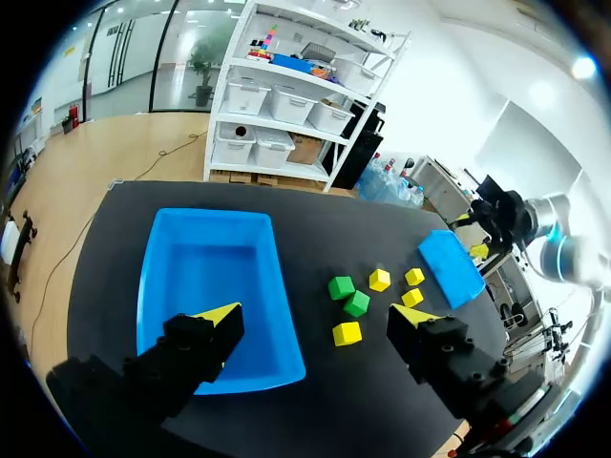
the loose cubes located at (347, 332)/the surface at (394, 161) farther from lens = the surface at (394, 161)
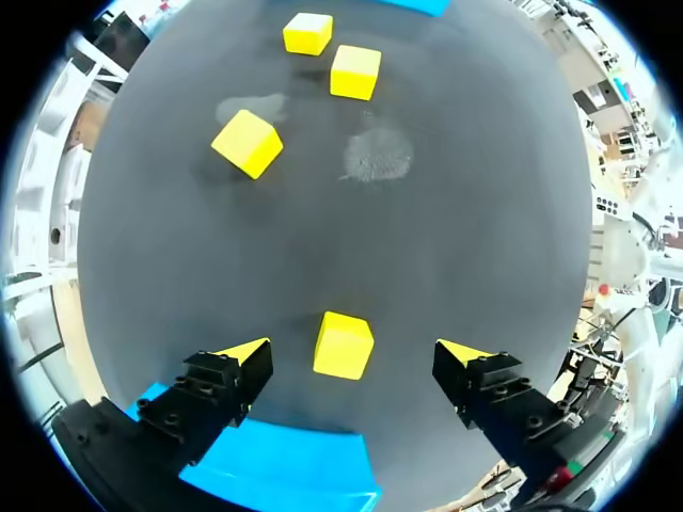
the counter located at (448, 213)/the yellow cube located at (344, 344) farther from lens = the counter
